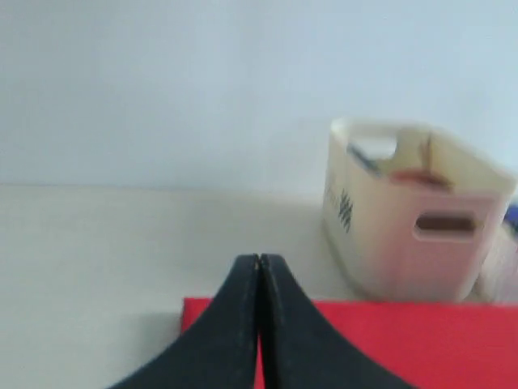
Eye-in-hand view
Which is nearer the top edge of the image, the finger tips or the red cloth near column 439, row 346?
the finger tips
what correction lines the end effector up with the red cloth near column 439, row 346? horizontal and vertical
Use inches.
7.2 inches to the right, 9.1 inches down
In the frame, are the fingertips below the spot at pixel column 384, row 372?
no
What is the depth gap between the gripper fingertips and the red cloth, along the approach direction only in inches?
8.6 inches
